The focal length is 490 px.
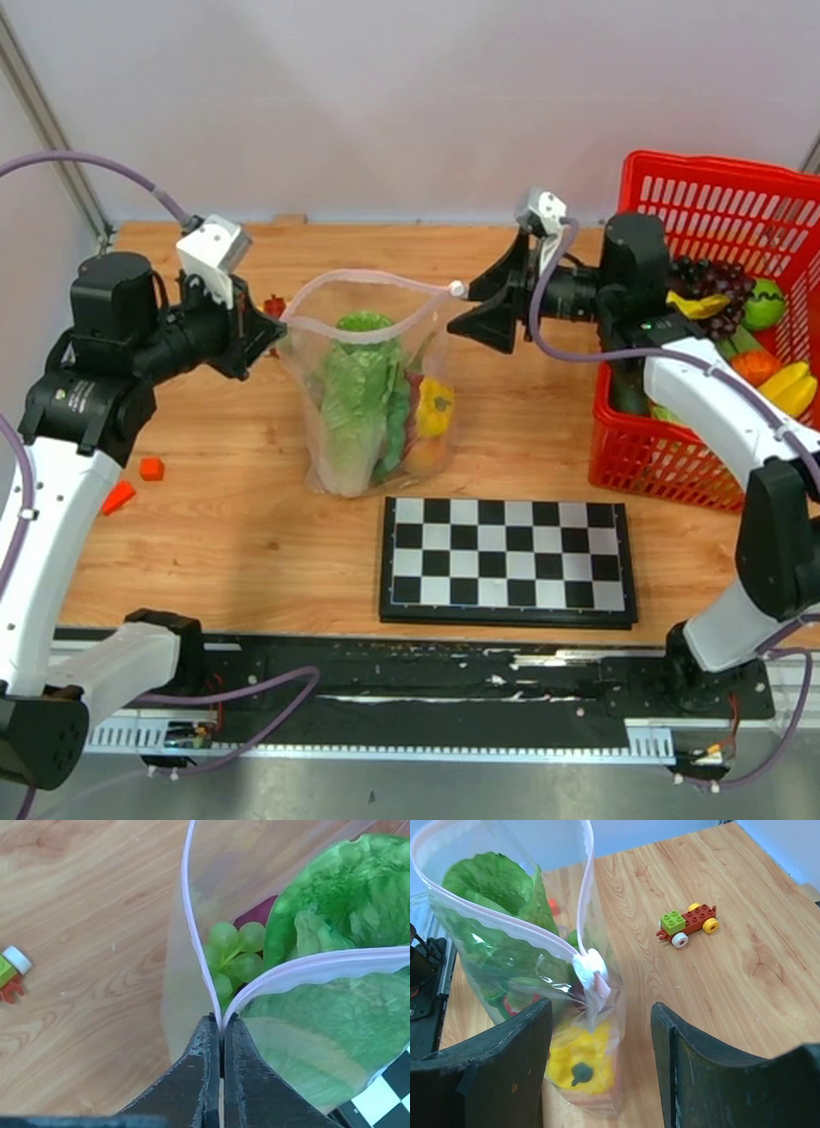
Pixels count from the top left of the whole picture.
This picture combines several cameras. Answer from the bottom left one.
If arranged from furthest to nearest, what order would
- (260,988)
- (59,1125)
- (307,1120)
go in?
(260,988) > (307,1120) > (59,1125)

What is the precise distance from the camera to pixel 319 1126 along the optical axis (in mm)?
75

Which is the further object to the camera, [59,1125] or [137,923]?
[137,923]

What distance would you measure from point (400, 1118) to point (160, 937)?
278 mm

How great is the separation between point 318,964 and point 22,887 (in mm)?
419

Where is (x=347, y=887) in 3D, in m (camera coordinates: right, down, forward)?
(0.055, -0.034, 0.184)

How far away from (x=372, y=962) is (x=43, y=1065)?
361mm

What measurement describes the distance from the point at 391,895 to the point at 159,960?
321mm

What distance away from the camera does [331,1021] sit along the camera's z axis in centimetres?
16.8

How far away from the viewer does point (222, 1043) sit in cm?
12.6

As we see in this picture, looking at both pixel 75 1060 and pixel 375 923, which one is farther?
pixel 75 1060

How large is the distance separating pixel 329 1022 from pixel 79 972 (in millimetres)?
342

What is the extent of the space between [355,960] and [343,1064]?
0.06m

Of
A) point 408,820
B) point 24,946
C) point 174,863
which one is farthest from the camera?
point 174,863

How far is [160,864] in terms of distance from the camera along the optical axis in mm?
515

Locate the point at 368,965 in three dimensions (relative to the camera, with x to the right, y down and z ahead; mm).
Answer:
(51, -3, 149)

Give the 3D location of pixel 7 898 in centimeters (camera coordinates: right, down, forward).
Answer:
(-19.5, -7.5, 48.8)

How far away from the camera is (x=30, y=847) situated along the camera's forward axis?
0.51 m

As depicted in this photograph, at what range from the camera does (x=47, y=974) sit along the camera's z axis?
46.6cm

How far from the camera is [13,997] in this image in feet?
1.50

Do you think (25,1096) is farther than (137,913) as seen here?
No

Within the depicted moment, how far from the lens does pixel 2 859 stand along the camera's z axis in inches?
19.72

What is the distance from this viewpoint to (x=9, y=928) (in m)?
0.48
